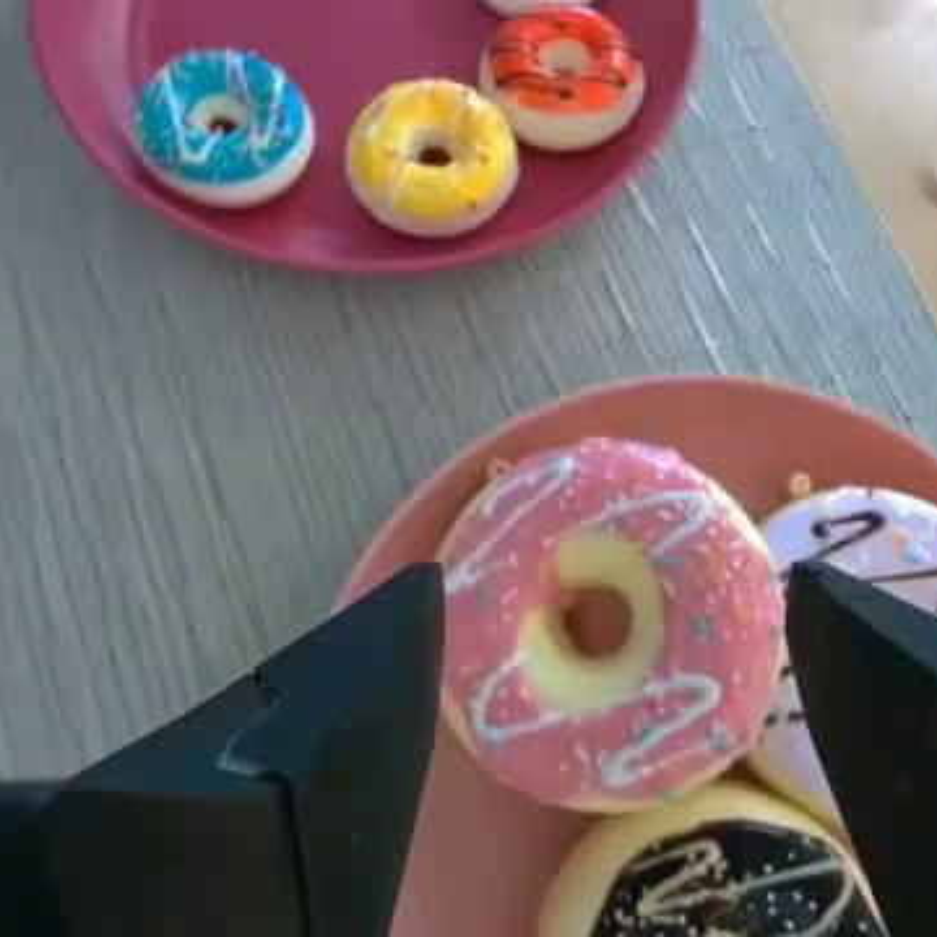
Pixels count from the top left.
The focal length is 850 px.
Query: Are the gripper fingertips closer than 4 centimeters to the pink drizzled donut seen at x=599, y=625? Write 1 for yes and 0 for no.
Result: 0
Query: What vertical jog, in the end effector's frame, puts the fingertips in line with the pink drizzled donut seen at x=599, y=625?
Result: 4.6 centimeters down
